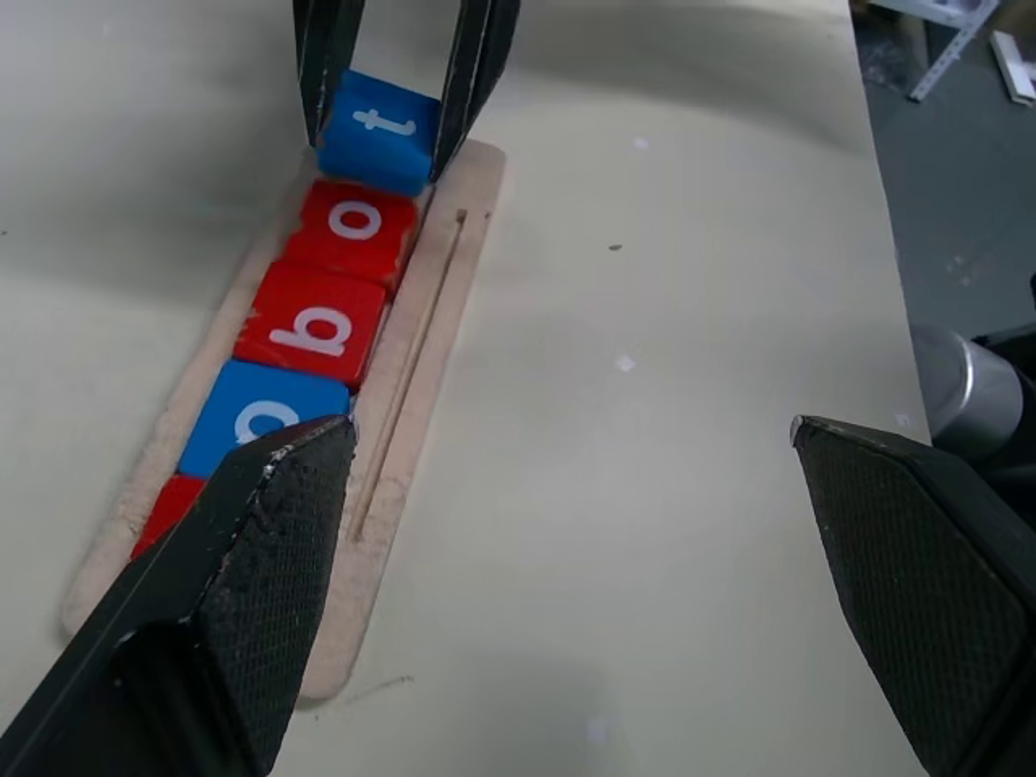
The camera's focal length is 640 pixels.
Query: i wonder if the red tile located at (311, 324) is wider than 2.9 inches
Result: nope
